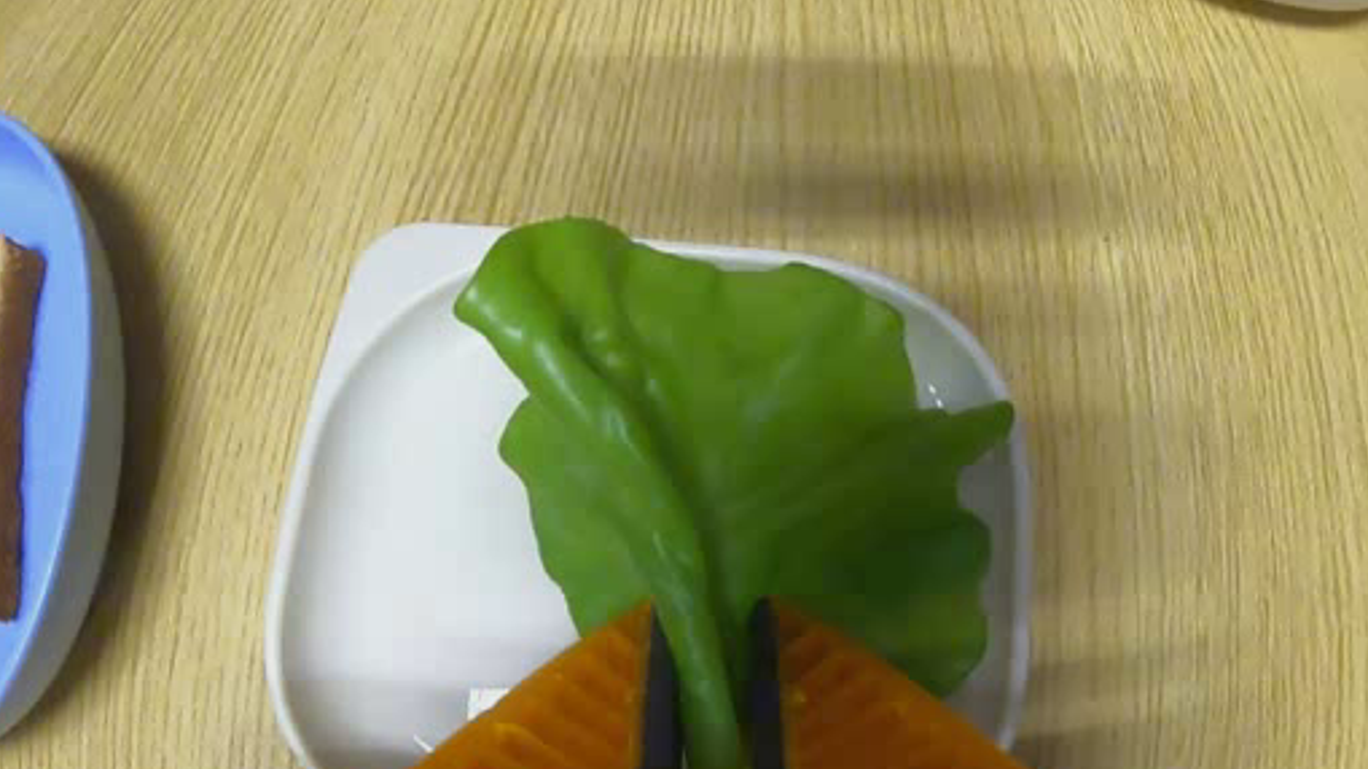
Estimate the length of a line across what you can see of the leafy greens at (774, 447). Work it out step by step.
Physical size ≈ 7.5 cm
Endpoints: (534, 525), (920, 400)
Apparent size = sqrt((920 - 534)^2 + (525 - 400)^2) = 406 px
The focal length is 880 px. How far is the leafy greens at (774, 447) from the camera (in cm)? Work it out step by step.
Distance from the camera = focal length * physical size / apparent size = 880 * 7.5 / 406 = 16.3 cm
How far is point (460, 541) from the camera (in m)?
0.16
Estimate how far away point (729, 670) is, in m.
0.12
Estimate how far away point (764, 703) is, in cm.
10.7
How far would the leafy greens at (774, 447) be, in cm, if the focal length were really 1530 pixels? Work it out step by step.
Distance from the camera = focal length * physical size / apparent size = 1530 * 7.5 / 406 = 28.3 cm
